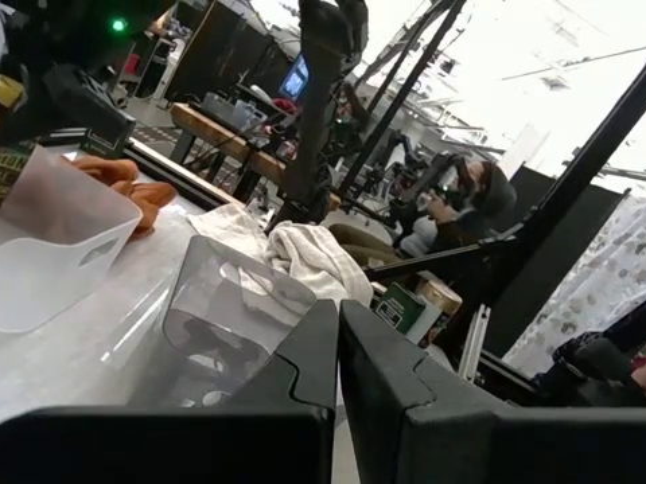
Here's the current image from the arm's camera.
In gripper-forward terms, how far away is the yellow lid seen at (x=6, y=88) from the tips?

25.4 cm.

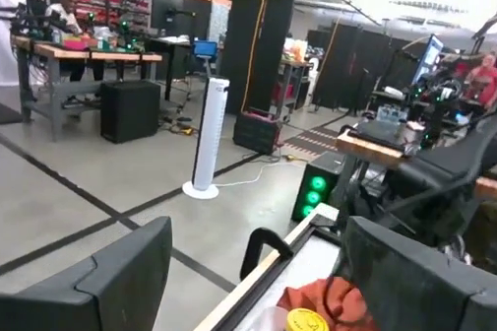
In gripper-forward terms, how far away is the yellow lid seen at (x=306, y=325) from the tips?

18.6 cm.

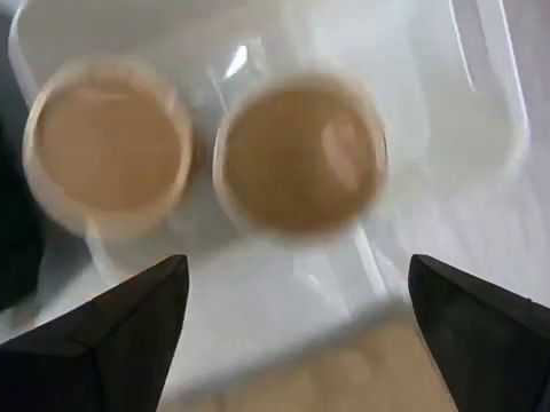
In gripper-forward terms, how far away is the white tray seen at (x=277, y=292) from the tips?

12.0 cm.

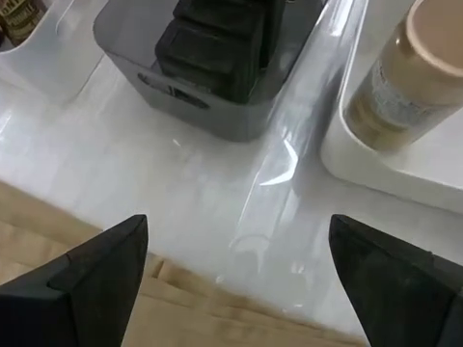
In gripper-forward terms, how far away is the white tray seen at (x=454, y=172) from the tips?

13.8 cm.

